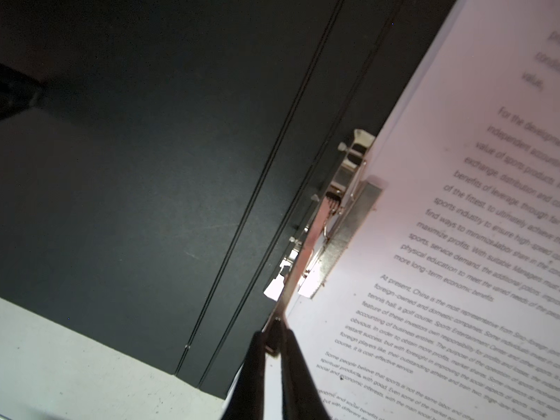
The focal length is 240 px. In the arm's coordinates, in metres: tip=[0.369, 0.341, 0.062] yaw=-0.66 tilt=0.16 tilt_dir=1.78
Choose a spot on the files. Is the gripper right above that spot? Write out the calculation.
Files: pixel (474, 236)
Spot straight below the gripper: (278, 272)
Error right in the image ≈ 0.098 m
Error up in the image ≈ 0.027 m
Image right, in the arm's axes = (cos(yaw), sin(yaw)) = (cos(-0.66), sin(-0.66)) = (0.790, -0.613)
Image up, in the arm's axes = (-sin(yaw), cos(yaw)) = (0.613, 0.790)
Move = error right × image right + error up × image up = 0.098 × (0.790, -0.613) + 0.027 × (0.613, 0.790) = (0.094, -0.039) m
New position = tip + move = (0.369, 0.341) + (0.094, -0.039) = (0.463, 0.302) m
Length of the move = √(0.094² + (-0.039)²) = 0.102 m
Lined up (within 0.02 m)? 0.102 ≥ 0.02, so no
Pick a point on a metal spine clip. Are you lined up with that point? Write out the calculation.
Metal spine clip: pixel (347, 218)
Spot straight below the gripper: (278, 272)
Error right in the image ≈ 0.034 m
Error up in the image ≈ 0.034 m
Image right, in the arm's axes = (cos(yaw), sin(yaw)) = (cos(-0.66), sin(-0.66)) = (0.790, -0.613)
Image up, in the arm's axes = (-sin(yaw), cos(yaw)) = (0.613, 0.790)
Move = error right × image right + error up × image up = 0.034 × (0.790, -0.613) + 0.034 × (0.613, 0.790) = (0.048, 0.006) m
New position = tip + move = (0.369, 0.341) + (0.048, 0.006) = (0.417, 0.347) m
Length of the move = √(0.048² + 0.006²) = 0.048 m
Lined up (within 0.02 m)? 0.048 ≥ 0.02, so no
